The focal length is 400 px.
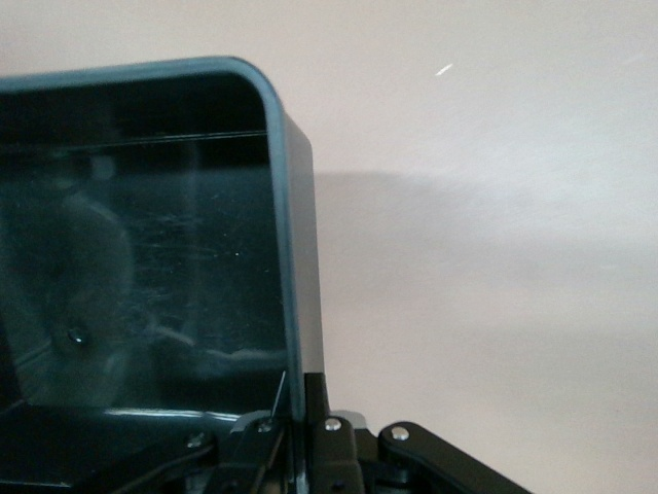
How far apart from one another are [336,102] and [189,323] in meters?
0.18

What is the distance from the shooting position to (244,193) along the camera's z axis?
0.729ft

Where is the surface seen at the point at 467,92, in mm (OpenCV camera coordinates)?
(99, -114, 288)

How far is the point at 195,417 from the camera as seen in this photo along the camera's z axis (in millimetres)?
252

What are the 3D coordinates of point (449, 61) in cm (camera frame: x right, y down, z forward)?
(8.6, -13.6, 28.6)

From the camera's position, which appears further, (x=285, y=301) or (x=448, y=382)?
(x=448, y=382)

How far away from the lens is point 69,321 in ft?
0.82

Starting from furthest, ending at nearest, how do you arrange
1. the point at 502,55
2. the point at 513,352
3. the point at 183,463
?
the point at 513,352, the point at 502,55, the point at 183,463

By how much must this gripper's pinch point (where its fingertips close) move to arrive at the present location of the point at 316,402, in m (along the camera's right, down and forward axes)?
(0.006, -0.008, -0.031)

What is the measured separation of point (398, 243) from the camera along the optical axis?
300 millimetres

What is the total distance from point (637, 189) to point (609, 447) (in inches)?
7.96

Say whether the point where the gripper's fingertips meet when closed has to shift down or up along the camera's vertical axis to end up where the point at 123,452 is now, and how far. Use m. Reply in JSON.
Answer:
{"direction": "down", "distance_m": 0.062}

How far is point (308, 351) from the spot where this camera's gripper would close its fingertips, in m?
0.03

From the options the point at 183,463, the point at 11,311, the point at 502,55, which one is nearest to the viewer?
the point at 183,463

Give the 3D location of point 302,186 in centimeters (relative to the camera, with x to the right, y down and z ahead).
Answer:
(-0.9, -2.0, 13.1)

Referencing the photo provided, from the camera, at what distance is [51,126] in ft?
0.54

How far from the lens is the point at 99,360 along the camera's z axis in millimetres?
252

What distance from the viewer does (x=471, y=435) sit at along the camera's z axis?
1.031ft

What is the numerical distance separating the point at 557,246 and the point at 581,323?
6.3cm

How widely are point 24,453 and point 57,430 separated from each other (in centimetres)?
1.9

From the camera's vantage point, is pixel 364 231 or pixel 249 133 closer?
pixel 249 133

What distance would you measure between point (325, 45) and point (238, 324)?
0.20m

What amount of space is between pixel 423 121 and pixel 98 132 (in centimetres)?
20.9

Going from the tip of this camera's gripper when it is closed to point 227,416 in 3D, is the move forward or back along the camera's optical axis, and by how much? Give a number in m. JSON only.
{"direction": "forward", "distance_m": 0.088}

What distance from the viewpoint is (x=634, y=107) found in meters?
0.29

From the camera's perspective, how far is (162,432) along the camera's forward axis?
246 millimetres

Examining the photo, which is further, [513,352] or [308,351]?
[513,352]
